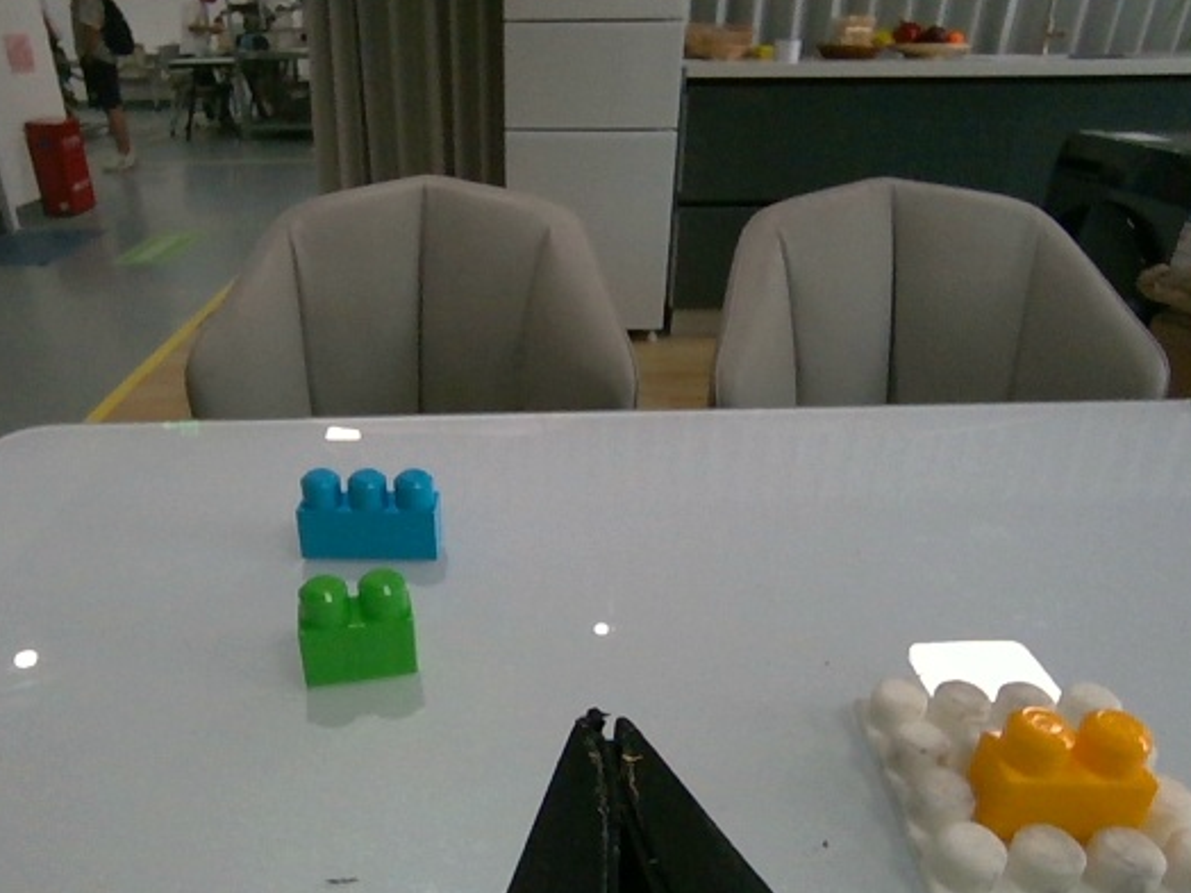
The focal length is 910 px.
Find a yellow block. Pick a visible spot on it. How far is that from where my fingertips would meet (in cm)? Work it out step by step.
Where the fingertips would meet: at (577, 714), depth ≈ 10.2 cm
Yellow block: at (1064, 773), depth ≈ 37.9 cm
Forward = object depth - fingertip depth = 37.9 - 10.2 = 27.7 cm
Right of the fingertips ≈ 23.0 cm
Down from the fingertips ≈ 8.4 cm
Total distance = sqrt(forward^2 + right^2 + down^2) = sqrt(27.7^2 + 23.0^2 + 8.4^2) = 37.0 cm
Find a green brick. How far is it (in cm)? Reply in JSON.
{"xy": [360, 626], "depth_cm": 49.7}
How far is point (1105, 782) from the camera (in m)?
0.377
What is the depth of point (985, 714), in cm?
44.9
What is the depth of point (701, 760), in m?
0.461
